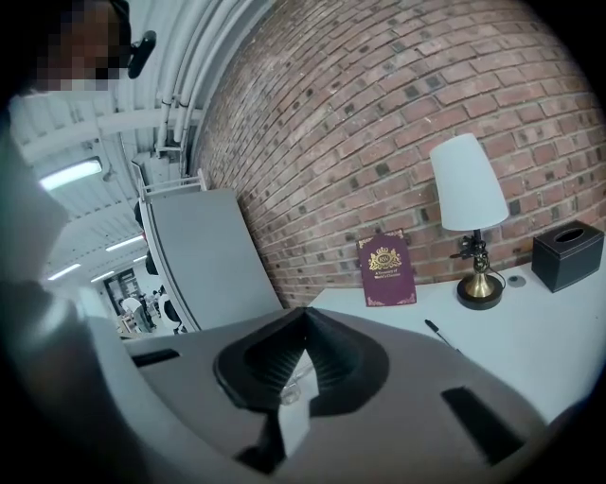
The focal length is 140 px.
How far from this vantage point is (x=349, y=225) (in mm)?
522

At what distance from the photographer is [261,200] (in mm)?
809

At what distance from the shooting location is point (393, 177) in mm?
378

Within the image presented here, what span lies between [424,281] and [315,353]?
20.24 inches

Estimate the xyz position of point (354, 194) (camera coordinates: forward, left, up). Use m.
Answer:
(0.473, -0.173, 0.150)

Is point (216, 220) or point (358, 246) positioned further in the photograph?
point (216, 220)

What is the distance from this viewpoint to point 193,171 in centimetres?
163.8

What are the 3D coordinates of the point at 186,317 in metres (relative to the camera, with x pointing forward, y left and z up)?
(0.519, 0.575, -0.388)

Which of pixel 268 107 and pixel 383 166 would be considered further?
pixel 268 107

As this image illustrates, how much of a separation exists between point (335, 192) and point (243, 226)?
62.0 cm

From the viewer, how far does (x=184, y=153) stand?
1.339m

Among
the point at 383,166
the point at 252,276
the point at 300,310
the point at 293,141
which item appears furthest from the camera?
the point at 252,276

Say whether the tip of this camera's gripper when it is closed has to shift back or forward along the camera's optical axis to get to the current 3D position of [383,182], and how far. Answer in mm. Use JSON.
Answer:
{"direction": "forward", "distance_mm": 295}

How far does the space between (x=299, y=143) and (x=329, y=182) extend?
8.76 inches

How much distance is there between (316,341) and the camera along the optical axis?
0.088m

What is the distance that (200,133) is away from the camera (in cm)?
120.2

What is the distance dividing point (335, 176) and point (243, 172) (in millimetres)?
648

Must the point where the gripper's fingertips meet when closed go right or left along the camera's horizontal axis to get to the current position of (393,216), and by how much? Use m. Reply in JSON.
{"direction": "right", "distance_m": 0.291}

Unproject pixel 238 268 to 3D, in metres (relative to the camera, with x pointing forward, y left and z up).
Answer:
(0.778, 0.389, -0.186)

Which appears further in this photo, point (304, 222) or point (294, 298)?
point (294, 298)

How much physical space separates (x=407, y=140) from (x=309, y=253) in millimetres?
598

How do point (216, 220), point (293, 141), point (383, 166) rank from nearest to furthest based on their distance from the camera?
point (383, 166) < point (293, 141) < point (216, 220)

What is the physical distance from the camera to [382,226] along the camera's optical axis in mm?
448

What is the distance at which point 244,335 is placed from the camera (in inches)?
2.51

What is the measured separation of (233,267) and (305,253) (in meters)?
0.424

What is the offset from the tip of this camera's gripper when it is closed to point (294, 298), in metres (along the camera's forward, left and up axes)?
(0.805, 0.060, -0.357)

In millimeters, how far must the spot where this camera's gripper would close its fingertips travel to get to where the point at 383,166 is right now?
464
